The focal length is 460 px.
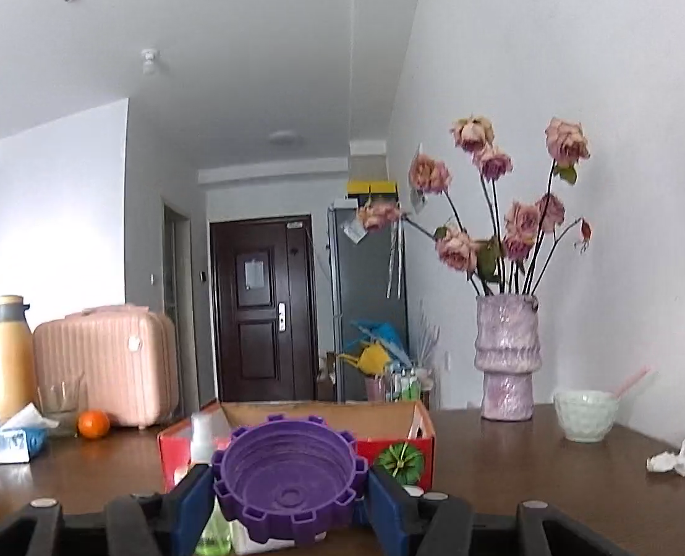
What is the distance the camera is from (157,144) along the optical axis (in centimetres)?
368.0

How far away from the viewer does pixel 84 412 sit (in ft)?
2.43

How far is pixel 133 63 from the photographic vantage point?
2579mm

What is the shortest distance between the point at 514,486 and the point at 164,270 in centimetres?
386.3

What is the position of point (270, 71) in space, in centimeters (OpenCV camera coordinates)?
(-45.8, -146.9, 298.1)

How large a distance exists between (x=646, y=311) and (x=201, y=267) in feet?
15.28

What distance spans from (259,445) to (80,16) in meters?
2.74

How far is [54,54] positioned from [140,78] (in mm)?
668

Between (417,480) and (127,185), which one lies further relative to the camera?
(127,185)

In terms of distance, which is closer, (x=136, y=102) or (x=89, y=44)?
(x=89, y=44)

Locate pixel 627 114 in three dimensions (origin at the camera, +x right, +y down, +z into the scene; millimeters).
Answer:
(501, -310, 659)

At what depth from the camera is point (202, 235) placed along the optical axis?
495.4 cm

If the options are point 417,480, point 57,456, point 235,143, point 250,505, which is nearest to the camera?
point 250,505

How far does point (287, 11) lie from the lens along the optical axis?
227.7cm

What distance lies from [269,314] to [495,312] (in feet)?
14.61

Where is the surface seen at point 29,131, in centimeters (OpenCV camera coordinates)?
(-246.8, -134.9, 301.0)

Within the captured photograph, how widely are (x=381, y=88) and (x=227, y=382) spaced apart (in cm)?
355.9

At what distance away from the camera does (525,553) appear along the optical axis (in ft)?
0.22

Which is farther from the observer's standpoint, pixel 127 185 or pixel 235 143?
pixel 235 143

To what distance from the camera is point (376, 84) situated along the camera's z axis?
10.116ft

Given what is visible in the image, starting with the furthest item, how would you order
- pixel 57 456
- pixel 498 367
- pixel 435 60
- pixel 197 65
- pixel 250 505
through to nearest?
1. pixel 197 65
2. pixel 435 60
3. pixel 498 367
4. pixel 57 456
5. pixel 250 505

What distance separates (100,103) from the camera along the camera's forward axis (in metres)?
2.98

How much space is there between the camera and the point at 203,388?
4577 millimetres
